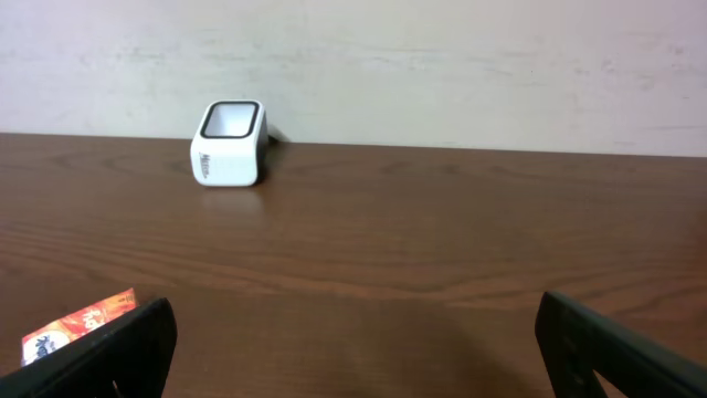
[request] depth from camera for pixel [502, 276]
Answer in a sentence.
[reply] Seen from the camera, pixel [502, 276] lies at a depth of 332 millimetres.
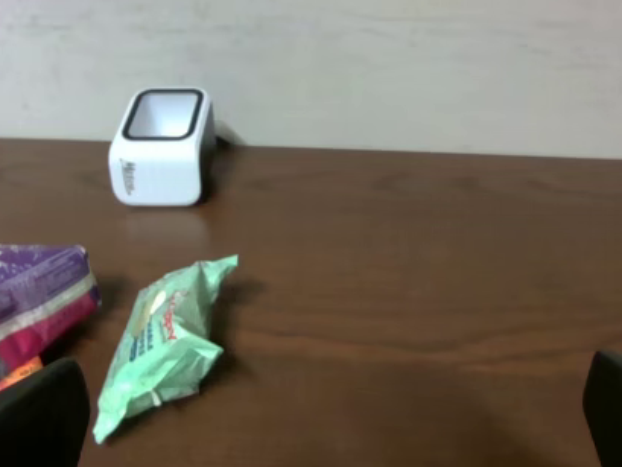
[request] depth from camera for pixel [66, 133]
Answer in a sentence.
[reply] Seen from the camera, pixel [66, 133] lies at a depth of 638 millimetres.
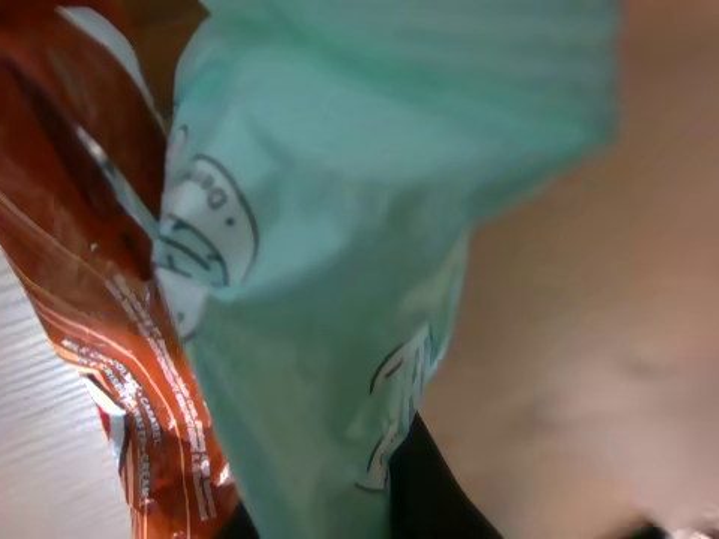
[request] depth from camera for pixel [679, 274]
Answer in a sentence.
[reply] Seen from the camera, pixel [679, 274] lies at a depth of 272 millimetres.
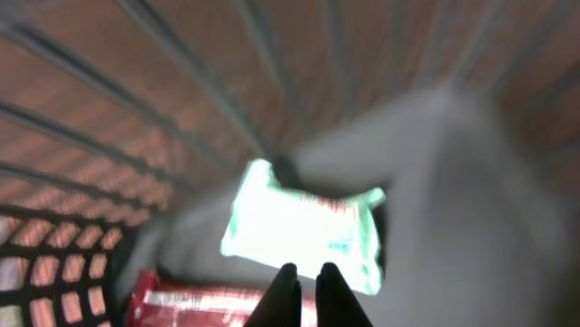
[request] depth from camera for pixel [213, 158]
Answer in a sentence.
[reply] Seen from the camera, pixel [213, 158] lies at a depth of 261 millimetres.
